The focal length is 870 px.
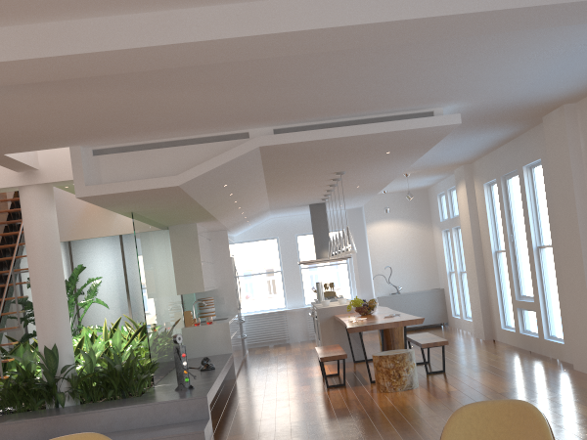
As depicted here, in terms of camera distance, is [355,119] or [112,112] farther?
[355,119]

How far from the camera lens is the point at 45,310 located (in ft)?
28.4

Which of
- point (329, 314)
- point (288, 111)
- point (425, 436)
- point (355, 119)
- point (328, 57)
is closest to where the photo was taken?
point (328, 57)

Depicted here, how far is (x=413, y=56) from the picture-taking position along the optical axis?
18.7ft

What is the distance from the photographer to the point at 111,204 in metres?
8.52

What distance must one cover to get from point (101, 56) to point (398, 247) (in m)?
12.9

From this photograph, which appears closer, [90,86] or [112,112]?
[90,86]

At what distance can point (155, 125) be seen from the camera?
709 cm

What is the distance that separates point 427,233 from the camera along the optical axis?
17029 mm

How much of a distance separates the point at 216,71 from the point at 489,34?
172 centimetres

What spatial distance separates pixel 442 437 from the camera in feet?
11.9

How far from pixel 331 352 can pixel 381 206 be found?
7059 mm

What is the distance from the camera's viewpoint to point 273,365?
44.3 feet

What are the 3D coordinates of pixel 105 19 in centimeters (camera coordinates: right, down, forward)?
(-95, -101, 451)

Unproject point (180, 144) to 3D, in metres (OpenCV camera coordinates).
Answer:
(-1.00, -0.67, 7.81)

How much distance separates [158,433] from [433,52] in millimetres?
4067

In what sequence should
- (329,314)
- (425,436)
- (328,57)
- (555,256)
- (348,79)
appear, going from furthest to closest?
(329,314)
(555,256)
(425,436)
(348,79)
(328,57)

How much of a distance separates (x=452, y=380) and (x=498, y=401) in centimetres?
582

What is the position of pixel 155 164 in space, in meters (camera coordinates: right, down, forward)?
(-1.21, -0.48, 7.75)

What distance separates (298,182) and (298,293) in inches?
264

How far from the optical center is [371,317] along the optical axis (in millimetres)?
11026

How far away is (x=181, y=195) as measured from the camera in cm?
841

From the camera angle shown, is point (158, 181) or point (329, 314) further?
point (329, 314)
